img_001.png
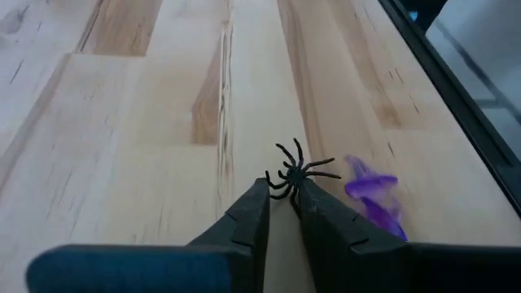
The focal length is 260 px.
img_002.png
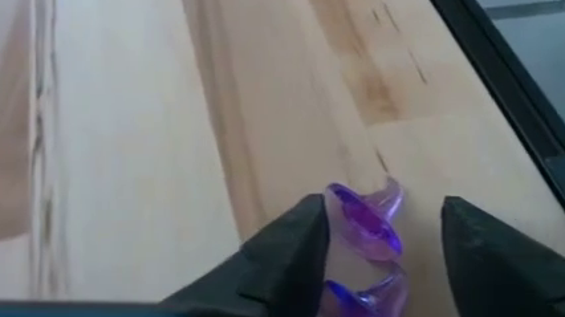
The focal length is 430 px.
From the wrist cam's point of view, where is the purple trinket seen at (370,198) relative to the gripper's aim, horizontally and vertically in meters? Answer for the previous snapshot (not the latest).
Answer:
0.037 m right / 0.004 m down
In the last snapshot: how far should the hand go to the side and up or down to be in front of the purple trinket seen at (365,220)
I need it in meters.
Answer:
0.006 m left / 0.001 m down
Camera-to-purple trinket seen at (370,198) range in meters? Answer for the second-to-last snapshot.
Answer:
Roughly 0.115 m
